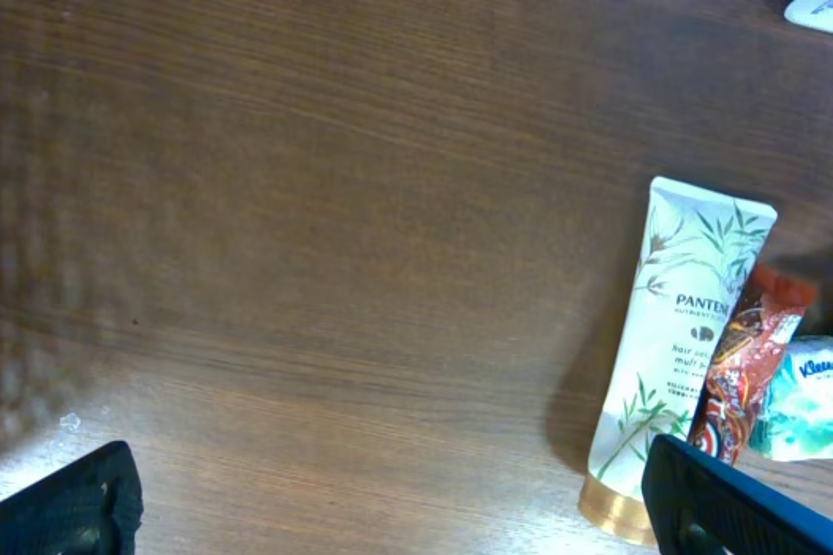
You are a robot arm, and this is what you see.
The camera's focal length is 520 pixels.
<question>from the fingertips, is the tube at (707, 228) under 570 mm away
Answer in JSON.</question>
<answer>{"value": true}</answer>
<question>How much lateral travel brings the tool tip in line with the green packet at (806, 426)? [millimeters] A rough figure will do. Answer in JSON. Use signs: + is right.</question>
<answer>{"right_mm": 253}</answer>
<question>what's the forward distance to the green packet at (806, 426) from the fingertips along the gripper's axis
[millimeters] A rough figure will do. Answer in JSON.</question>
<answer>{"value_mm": 172}</answer>
